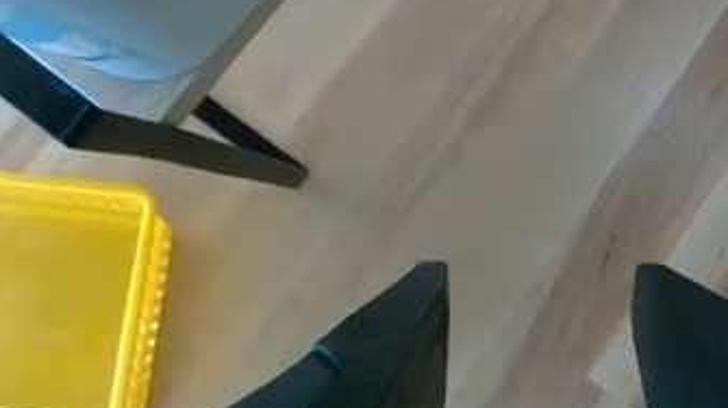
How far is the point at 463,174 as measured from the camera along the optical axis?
33.1 centimetres

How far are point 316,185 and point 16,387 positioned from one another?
15.8cm

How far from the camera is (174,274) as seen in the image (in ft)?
1.128

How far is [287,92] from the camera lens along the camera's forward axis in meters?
0.348

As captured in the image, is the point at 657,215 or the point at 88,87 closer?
the point at 88,87

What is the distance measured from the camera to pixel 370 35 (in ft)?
1.134

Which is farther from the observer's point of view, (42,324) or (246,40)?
(42,324)

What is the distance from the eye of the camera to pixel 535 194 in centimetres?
32.5

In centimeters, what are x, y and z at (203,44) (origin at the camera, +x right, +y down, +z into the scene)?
(-4.1, -4.2, 19.3)

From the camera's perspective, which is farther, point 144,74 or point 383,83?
point 383,83

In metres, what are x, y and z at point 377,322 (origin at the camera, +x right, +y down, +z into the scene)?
(0.002, 0.014, 0.083)

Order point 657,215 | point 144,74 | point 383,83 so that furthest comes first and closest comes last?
1. point 383,83
2. point 657,215
3. point 144,74

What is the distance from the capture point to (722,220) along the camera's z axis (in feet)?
1.018

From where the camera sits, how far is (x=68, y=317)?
0.346 m

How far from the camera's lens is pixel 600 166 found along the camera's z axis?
32.2 cm

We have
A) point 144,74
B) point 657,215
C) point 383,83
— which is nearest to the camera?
point 144,74

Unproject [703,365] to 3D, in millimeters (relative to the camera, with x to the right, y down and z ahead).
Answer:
(38, 18, 75)

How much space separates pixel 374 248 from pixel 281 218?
0.046m

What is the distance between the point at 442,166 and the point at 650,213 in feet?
0.333

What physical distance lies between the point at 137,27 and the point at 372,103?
19.0 cm

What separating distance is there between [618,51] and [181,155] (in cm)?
21.8

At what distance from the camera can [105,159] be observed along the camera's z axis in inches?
14.02

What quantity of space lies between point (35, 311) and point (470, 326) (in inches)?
7.73
